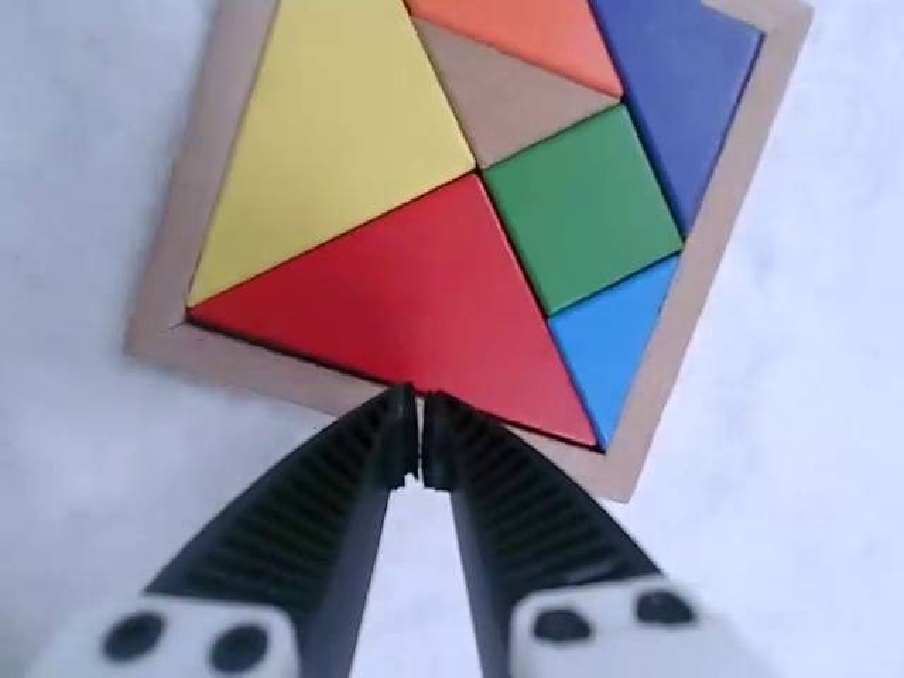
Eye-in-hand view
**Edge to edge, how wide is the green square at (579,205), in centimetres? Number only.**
3.7

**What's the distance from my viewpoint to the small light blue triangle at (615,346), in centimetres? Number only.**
15.3

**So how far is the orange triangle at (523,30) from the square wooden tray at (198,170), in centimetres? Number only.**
8.0

